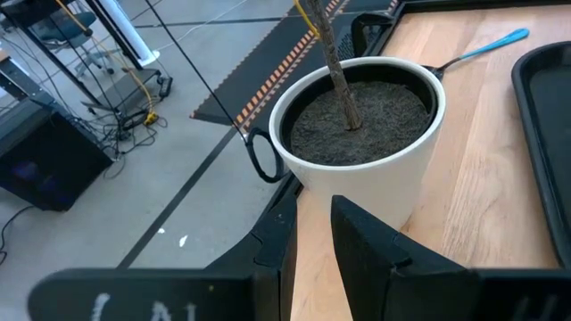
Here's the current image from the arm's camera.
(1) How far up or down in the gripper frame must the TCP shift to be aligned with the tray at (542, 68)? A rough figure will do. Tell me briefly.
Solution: 5 cm up in the tool frame.
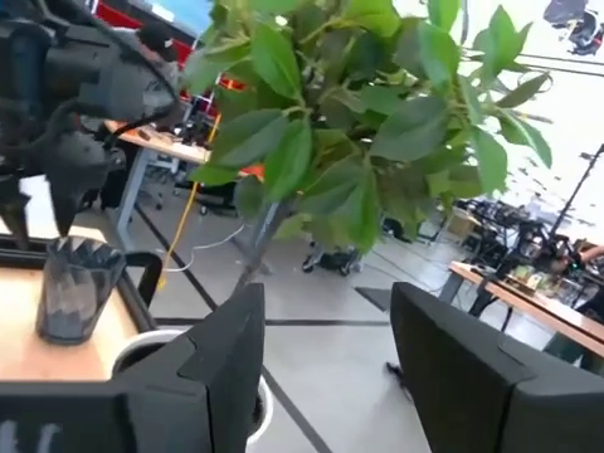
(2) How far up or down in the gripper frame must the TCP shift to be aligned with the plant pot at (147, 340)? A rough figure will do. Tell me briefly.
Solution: 15 cm down in the tool frame.
